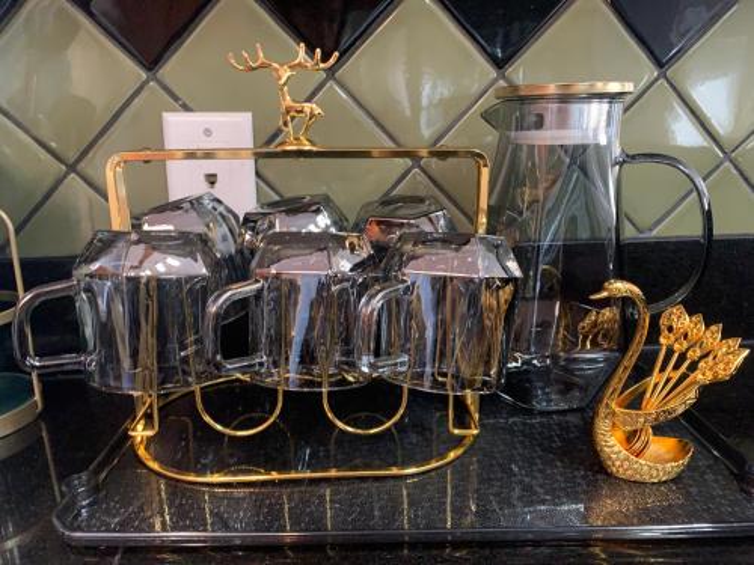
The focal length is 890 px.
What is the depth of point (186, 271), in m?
0.54
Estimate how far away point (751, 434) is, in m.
0.63
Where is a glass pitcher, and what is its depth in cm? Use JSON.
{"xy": [564, 234], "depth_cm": 63.1}
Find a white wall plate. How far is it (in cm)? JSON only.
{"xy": [211, 171], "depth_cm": 71.8}
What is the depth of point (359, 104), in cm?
72.5
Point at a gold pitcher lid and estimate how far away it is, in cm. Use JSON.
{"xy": [564, 89], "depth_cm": 59.0}
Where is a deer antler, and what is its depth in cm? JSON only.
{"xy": [312, 62], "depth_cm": 59.2}
